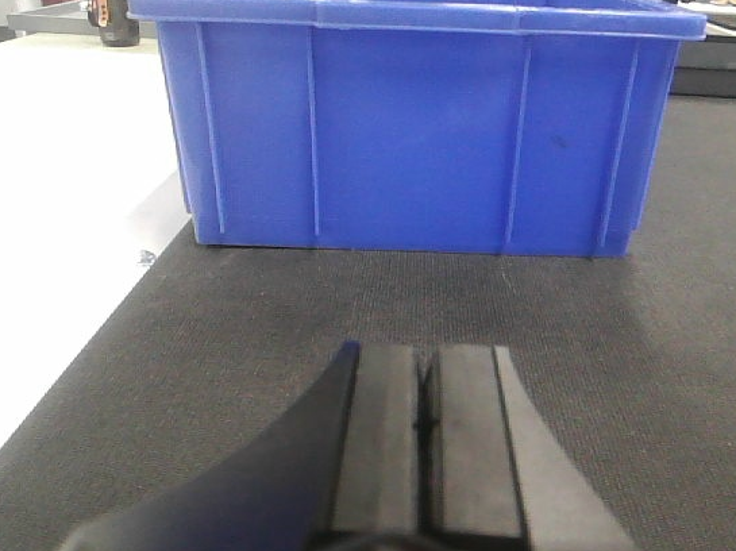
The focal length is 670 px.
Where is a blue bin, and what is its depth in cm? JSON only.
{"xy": [413, 130], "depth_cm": 43.2}
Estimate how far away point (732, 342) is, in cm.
38.6
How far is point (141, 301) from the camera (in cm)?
40.9
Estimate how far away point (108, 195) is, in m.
0.628
